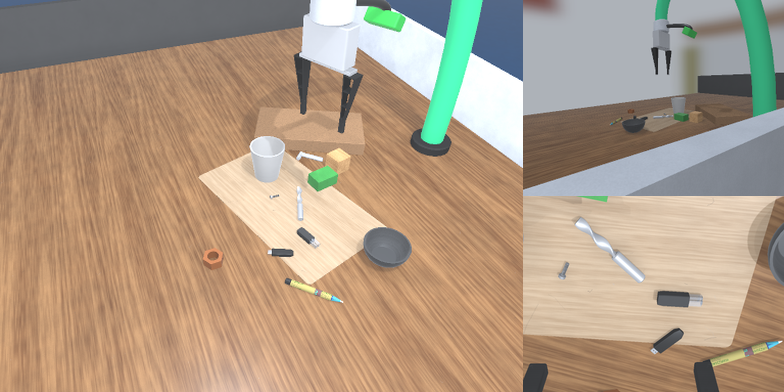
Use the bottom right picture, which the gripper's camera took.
### Distance of the plug @ (678, 299) relative to the spot at pixel (645, 255)? In millimeters, please. No need to be exact.
61 millimeters

### Depth estimate for the bolt @ (562, 274), please. In millimeters, please. No need to be exact.
355 millimeters

### Give an estimate of the distance between the spot at pixel (548, 212) and the pen @ (742, 353). In millimeters, please. No need to be exact.
278 millimeters

### Is the spot at pixel (611, 368) more remote from the camera than the spot at pixel (645, 255)?
Yes

### Please verify whether the lens is less than 700 millimeters from the spot at pixel (548, 212).
Yes

### How far into the scene is the spot at pixel (770, 233), counting from the camera? In millimeters, please. No need to be exact.
352 millimeters

### Would the pen @ (742, 353) be more than 270 millimeters from the camera in this shot?
Yes

### Please report the distance between the lens and the spot at pixel (544, 279). In millimeters, please. No need to be exact.
362 millimeters

